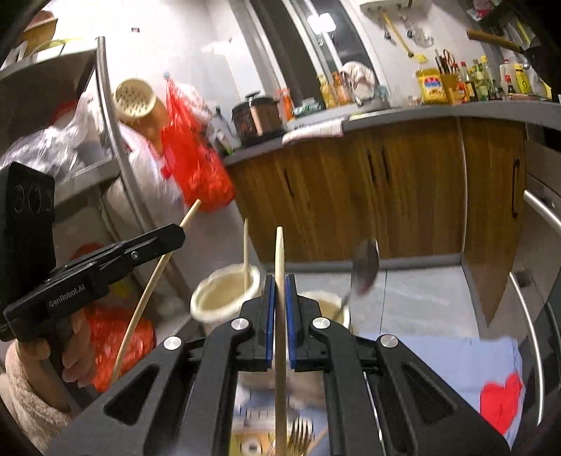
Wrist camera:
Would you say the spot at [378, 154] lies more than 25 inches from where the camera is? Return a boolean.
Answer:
True
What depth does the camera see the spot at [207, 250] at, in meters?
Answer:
1.042 meters
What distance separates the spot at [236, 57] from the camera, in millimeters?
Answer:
1173 millimeters
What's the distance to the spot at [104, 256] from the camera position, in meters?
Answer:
0.095 meters
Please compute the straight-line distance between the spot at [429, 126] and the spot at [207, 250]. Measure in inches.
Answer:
45.8 inches
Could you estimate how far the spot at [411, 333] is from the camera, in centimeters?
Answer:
68.6 centimeters
